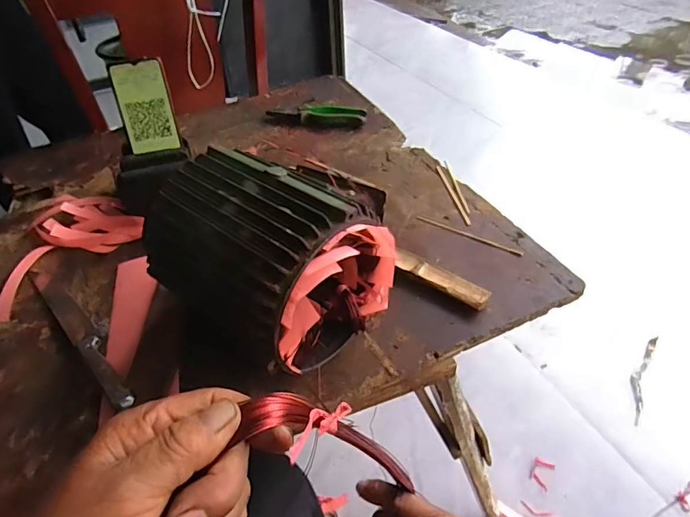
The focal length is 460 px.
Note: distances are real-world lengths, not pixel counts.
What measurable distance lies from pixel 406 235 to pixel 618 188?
168.7cm

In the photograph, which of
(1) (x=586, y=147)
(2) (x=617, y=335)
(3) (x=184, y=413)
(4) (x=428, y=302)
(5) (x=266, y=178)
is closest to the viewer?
(3) (x=184, y=413)

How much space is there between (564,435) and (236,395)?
41.27 inches

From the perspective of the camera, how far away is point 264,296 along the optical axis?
1.271 ft

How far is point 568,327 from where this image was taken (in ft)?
4.220

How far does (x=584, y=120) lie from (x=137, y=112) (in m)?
2.342

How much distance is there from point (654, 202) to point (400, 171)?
157.8 cm

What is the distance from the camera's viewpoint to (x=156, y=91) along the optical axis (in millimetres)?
684

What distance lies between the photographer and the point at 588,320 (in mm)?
1304

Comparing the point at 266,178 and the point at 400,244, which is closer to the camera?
the point at 266,178

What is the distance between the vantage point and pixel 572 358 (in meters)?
1.232

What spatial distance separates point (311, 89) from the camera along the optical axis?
3.308 ft

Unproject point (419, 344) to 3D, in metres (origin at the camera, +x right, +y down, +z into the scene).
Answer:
(0.083, 0.096, 0.528)

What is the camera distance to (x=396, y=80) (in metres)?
2.586

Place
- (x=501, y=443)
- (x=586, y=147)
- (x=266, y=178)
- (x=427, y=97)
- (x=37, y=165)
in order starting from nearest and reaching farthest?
(x=266, y=178), (x=37, y=165), (x=501, y=443), (x=586, y=147), (x=427, y=97)

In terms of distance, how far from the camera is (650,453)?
1049 millimetres

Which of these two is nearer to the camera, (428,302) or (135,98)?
(428,302)

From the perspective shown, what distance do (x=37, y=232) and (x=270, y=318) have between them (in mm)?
504

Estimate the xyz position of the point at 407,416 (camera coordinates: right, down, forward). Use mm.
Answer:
(140, 353, 1057)

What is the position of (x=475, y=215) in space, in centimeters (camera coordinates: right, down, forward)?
(18.8, -6.3, 68.1)

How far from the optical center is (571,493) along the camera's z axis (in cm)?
98.7

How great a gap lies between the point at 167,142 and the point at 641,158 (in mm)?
2088

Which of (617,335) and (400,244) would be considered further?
(617,335)
